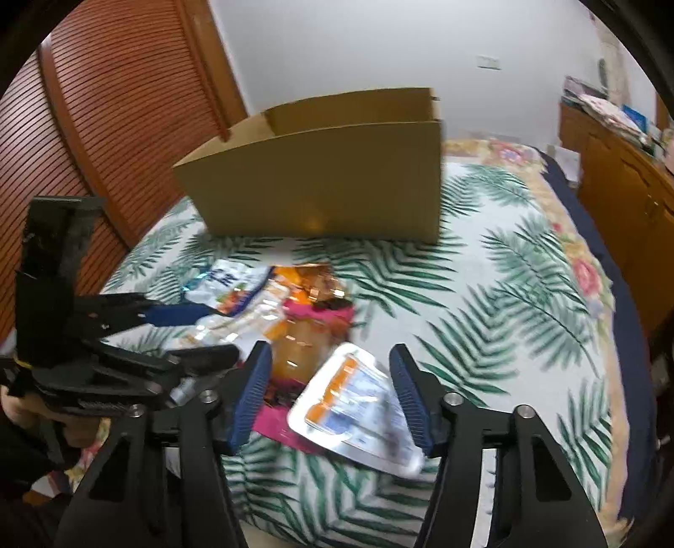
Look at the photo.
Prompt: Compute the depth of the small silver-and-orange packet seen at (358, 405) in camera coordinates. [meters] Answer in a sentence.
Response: From the lens, the small silver-and-orange packet seen at (358, 405) is about 0.138 m away.

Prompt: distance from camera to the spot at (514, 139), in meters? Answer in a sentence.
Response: The distance from the camera to the spot at (514, 139) is 1.418 m.

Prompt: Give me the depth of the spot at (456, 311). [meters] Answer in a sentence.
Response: In this image, the depth of the spot at (456, 311) is roughly 0.188 m.

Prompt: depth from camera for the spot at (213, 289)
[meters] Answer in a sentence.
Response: The camera sees the spot at (213, 289) at a depth of 0.226 m.

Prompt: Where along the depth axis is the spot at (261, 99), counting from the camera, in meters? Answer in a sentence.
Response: The camera's distance to the spot at (261, 99) comes out to 1.760 m.

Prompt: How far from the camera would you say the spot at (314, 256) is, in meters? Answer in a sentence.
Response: From the viewpoint of this photo, the spot at (314, 256) is 0.270 m away.

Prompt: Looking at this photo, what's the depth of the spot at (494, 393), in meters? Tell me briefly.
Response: The spot at (494, 393) is at a depth of 0.137 m.

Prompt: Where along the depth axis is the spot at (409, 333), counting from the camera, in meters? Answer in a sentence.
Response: The camera's distance to the spot at (409, 333) comes out to 0.187 m.

